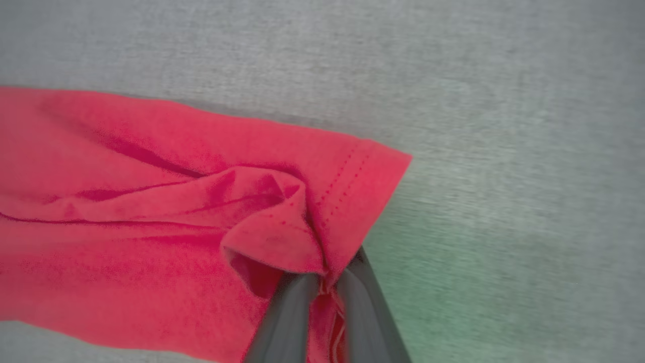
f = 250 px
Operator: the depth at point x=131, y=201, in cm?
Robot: approx. 11.5 centimeters
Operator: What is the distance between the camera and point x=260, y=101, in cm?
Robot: approx. 12.2 centimeters
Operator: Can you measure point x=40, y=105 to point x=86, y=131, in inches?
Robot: approx. 1.5 inches
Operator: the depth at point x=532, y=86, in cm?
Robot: approx. 11.0 centimeters
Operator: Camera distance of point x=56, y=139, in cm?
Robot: approx. 12.2 centimeters
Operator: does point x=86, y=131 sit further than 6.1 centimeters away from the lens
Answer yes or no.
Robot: yes
